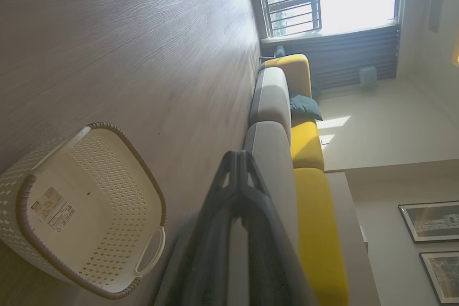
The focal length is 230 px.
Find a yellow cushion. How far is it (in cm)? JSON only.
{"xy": [306, 148], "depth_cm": 228.9}
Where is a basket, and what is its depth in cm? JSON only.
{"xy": [73, 204], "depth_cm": 47.8}
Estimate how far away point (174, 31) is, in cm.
101.3
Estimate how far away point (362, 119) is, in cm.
296.1
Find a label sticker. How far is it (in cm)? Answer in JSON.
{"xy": [54, 211], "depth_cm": 43.8}
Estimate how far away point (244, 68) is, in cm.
221.7
